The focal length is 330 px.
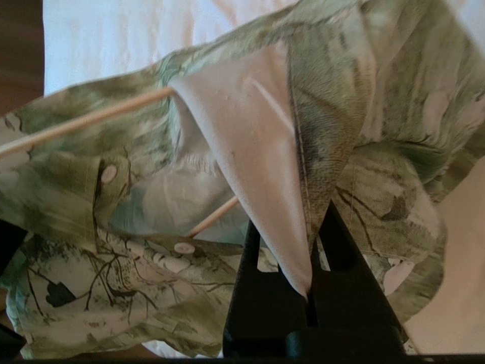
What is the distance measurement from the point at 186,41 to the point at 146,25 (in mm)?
89

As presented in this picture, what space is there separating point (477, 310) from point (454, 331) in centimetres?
3.0

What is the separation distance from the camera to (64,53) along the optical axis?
2.051ft

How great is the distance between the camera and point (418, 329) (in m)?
0.30

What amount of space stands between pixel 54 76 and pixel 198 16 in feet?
1.22

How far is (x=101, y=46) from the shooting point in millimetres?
563

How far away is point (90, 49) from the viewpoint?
22.83 inches

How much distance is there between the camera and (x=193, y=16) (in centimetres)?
44.5

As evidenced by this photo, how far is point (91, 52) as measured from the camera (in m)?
0.58

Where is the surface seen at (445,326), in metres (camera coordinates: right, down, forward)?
(0.191, 0.136, 0.291)

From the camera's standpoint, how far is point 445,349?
0.30 m

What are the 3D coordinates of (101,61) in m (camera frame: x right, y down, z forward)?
(-0.239, -0.204, 0.564)

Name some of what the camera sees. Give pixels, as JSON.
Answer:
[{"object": "cloth", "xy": [260, 166]}]

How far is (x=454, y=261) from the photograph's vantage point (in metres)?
0.28

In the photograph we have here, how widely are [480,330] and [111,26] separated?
2.095 ft
